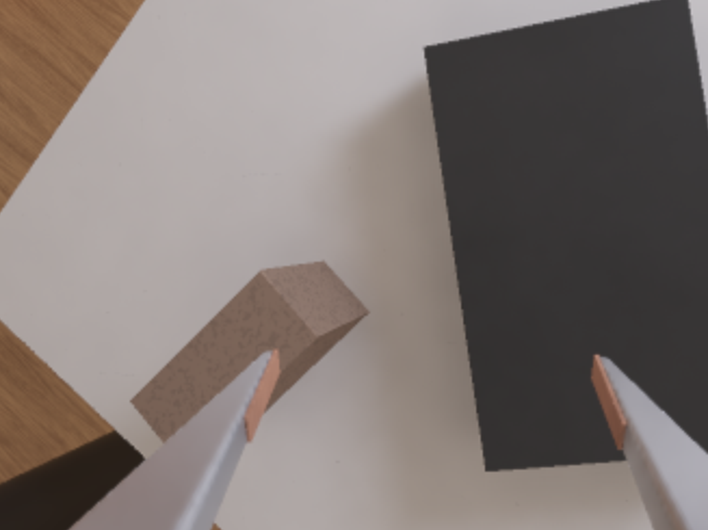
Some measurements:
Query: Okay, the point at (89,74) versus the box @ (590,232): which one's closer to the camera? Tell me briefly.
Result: The box @ (590,232).
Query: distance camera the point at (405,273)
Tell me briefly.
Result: 398 mm from the camera.
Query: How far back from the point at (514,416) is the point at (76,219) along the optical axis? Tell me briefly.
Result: Depth difference is 131 mm.
